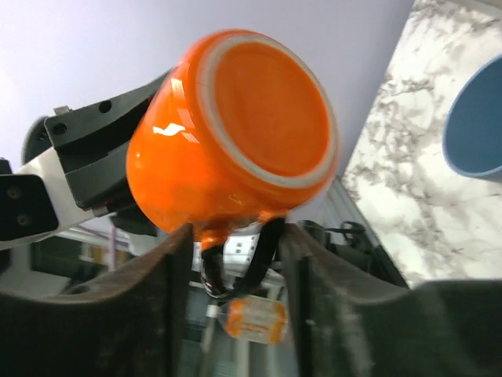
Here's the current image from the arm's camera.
The gripper needs to line up with the light blue cup at (473, 129); what side-to-side move does that take? No need to be exact.
About 166 millimetres right.
How far does the hand have to reach forward to get level with the light blue cup at (473, 129)? No need to be exact.
88 millimetres forward.
fingers to the bright orange cup at (234, 144) how far
No need to be exact.
The bright orange cup at (234, 144) is 50 millimetres away.
